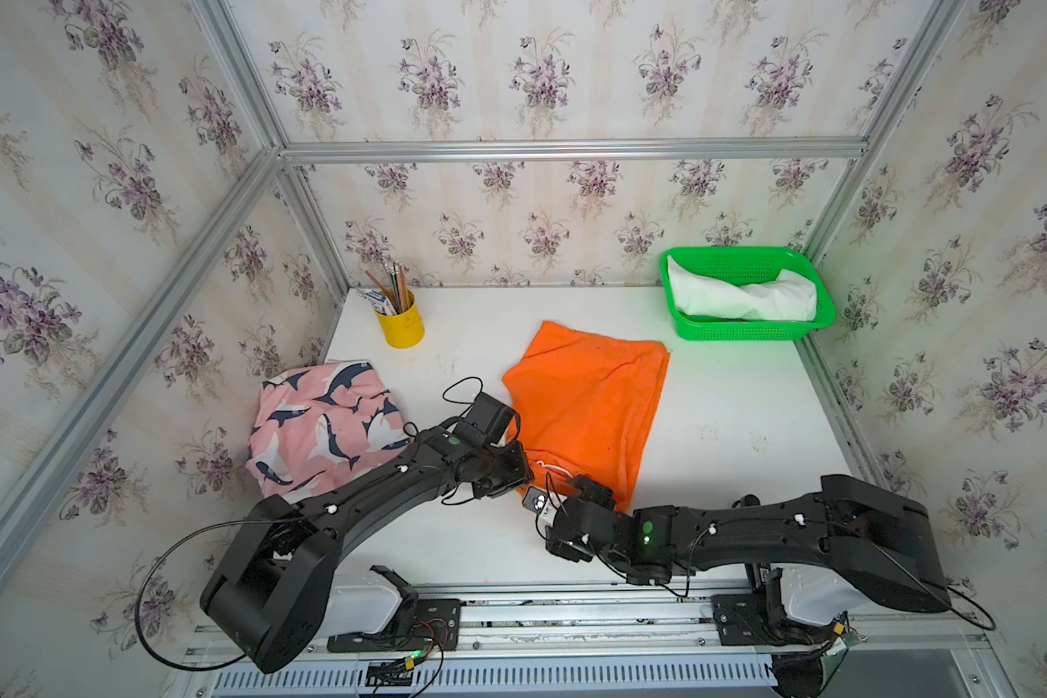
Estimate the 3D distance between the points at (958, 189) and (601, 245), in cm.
68.8
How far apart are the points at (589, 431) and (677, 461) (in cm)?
18.1
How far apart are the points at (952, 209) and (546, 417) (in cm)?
82.0
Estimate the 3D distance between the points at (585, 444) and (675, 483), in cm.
18.7
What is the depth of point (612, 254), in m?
1.21
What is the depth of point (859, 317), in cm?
104.6
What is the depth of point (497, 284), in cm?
126.6
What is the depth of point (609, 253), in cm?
120.7
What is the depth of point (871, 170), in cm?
99.3
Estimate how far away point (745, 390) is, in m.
1.04
